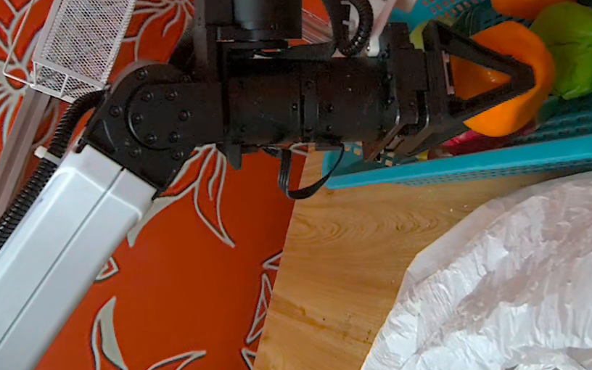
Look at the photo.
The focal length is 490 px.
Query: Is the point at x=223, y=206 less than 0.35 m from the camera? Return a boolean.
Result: false
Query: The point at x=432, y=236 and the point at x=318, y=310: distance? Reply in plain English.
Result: The distance from the point at x=432, y=236 to the point at x=318, y=310 is 0.215 m.
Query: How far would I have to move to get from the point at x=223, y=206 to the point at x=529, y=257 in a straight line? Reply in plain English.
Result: Measured in 3D, the distance from the point at x=223, y=206 to the point at x=529, y=257 is 0.624 m.
